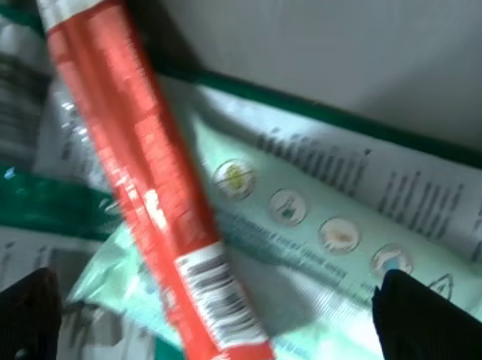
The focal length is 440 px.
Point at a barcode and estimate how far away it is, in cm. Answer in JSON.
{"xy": [215, 291], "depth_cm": 13.0}
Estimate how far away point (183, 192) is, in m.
0.132
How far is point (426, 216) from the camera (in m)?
0.152
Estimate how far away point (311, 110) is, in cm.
15.5
